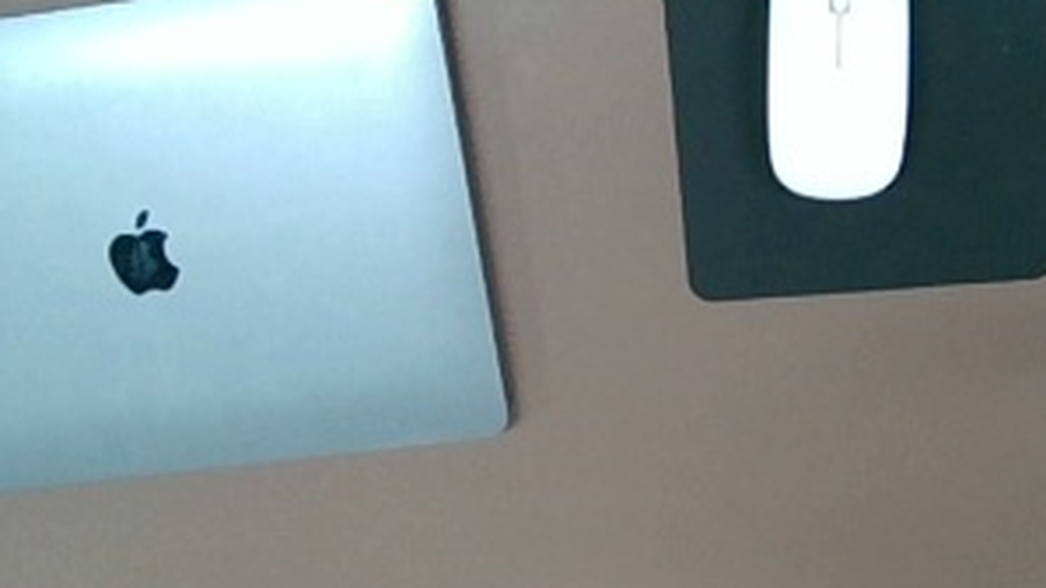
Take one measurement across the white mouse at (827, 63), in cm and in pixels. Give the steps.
Actual span ≈ 5.7 cm
Edge pixels: (767, 63), (907, 63)
Span in the image = 907 − 767 = 140 px
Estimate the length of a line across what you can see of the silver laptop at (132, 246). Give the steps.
Actual span ≈ 21.0 cm
Edge pixels: (99, 9), (164, 469)
Span in the image = √((164 − 99)² + (469 − 9)²) = 465 px
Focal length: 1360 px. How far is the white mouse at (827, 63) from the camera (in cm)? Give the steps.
Distance = focal length × actual span / span in the image = 1360 × 5.7 / 140 = 55.4 cm
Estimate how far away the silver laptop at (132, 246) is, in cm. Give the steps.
Distance = focal length × actual span / span in the image = 1360 × 21.0 / 465 = 61.4 cm
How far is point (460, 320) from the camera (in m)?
0.608
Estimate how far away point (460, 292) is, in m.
0.604
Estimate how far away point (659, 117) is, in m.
0.592
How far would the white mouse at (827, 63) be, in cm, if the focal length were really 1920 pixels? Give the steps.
Distance = focal length × actual span / span in the image = 1920 × 5.7 / 140 = 78.2 cm
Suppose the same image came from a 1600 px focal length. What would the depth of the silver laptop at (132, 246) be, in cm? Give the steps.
Distance = focal length × actual span / span in the image = 1600 × 21.0 / 465 = 72.3 cm
